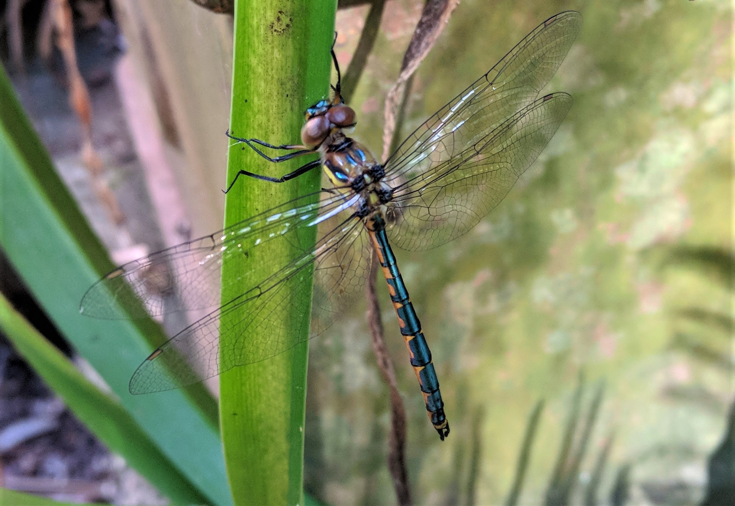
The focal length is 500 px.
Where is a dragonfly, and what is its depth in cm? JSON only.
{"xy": [349, 220], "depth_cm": 6.6}
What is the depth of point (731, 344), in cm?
9.6
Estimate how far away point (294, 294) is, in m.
0.054
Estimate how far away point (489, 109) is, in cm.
6.5
